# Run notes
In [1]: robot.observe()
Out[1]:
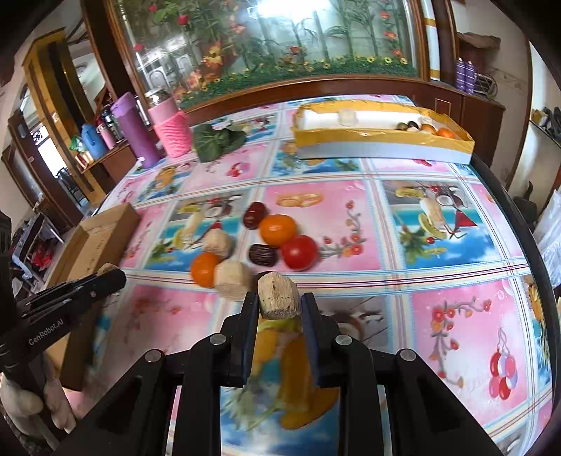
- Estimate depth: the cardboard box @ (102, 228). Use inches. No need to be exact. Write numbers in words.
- Thirteen inches
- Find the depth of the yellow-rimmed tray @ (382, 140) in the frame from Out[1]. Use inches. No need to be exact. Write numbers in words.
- Ten inches
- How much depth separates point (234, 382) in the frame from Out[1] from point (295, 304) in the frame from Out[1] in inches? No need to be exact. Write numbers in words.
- Two inches
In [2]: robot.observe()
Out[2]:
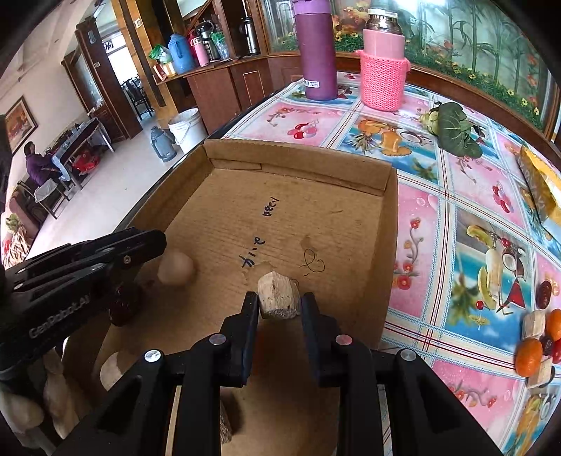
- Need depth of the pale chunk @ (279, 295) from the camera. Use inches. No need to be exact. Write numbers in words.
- Five inches
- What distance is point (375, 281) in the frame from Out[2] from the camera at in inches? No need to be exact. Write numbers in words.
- Five inches
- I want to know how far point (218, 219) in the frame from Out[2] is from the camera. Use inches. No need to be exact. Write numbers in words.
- Eight inches
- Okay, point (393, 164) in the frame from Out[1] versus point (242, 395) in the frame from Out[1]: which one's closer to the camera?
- Point (242, 395) in the frame from Out[1]
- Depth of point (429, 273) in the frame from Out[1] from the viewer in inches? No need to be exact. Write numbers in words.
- Six inches
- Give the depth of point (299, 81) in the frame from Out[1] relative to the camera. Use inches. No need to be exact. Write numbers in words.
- Thirty-seven inches
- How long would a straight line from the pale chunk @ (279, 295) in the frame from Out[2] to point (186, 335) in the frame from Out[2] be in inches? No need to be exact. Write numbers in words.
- Three inches
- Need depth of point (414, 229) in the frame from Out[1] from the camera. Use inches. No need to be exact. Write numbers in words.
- Seven inches
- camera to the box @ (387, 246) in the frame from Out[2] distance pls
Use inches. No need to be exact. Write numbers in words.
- Five inches
